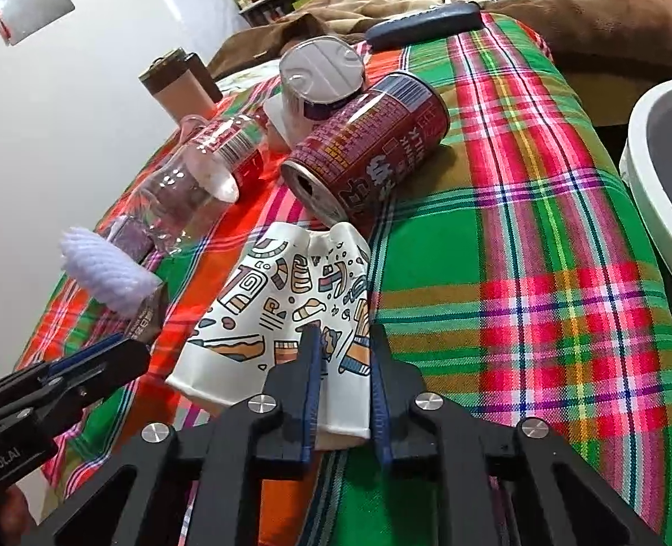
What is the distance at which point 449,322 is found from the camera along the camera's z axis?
0.12m

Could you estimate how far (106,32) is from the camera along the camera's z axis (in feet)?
3.47

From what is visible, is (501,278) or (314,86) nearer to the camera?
(501,278)

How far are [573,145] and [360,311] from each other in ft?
0.45

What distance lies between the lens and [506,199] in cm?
14.5

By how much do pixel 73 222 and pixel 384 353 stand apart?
1.41 m

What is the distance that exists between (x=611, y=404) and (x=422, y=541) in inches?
2.76

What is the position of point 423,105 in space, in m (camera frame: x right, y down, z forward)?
(0.045, -0.084, 0.158)

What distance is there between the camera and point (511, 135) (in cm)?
16.7

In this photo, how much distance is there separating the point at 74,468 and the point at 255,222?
20.5cm

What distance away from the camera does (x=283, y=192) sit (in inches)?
9.00

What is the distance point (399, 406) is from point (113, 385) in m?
0.12

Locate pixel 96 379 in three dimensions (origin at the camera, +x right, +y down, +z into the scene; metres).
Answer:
(-0.100, 0.047, 0.117)

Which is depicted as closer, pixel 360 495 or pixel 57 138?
pixel 360 495

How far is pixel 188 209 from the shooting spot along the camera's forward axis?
225mm

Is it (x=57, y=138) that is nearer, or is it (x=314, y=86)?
(x=314, y=86)

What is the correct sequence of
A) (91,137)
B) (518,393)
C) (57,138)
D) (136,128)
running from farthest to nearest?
(136,128) > (91,137) > (57,138) > (518,393)

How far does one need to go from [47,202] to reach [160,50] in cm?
99.5

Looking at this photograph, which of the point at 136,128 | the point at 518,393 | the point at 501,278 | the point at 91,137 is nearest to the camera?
the point at 518,393

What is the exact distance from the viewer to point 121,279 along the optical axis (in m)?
0.20

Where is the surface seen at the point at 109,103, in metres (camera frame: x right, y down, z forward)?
(-0.994, -0.719, 1.147)

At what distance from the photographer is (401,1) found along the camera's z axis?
2.343 feet

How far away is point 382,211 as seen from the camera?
0.18 m
